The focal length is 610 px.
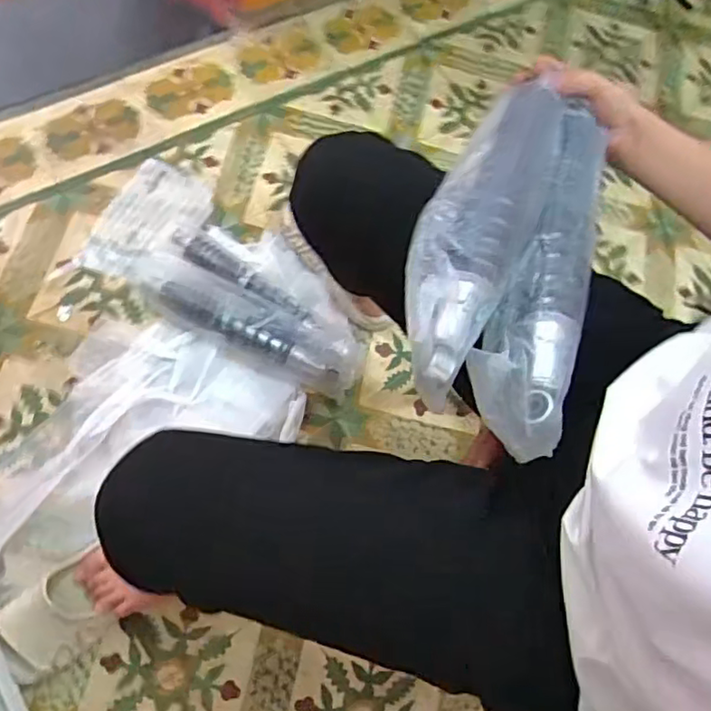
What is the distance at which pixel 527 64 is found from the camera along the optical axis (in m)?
1.348

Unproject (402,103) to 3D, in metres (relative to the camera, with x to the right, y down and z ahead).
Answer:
(0.095, -0.505, 1.225)

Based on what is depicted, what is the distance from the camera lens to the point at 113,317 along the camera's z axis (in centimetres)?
100.4

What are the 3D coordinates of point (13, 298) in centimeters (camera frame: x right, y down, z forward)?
(-56.7, -9.5, 101.3)

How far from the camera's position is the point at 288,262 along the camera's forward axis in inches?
41.89

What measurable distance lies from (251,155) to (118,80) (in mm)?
287

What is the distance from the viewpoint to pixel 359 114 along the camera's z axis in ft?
3.952

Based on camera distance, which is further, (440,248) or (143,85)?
(143,85)

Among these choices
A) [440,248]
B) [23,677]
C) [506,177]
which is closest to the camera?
[440,248]

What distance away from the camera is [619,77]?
137.1 centimetres

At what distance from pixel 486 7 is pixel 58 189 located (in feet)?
3.195

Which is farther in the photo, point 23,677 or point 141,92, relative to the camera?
point 141,92

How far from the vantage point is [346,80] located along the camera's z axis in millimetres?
1223

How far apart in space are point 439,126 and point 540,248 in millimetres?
789

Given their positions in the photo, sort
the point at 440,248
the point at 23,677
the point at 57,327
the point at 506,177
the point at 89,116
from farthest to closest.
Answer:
the point at 89,116, the point at 57,327, the point at 23,677, the point at 506,177, the point at 440,248

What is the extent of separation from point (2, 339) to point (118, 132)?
429 millimetres

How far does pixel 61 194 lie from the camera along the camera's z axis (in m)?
1.078

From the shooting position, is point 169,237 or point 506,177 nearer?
point 506,177

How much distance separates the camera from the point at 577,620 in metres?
0.440

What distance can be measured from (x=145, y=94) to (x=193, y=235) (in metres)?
0.322

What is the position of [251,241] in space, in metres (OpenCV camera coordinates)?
(-0.184, -0.202, 1.079)

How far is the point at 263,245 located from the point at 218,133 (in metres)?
0.252

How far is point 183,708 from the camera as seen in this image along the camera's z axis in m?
0.847
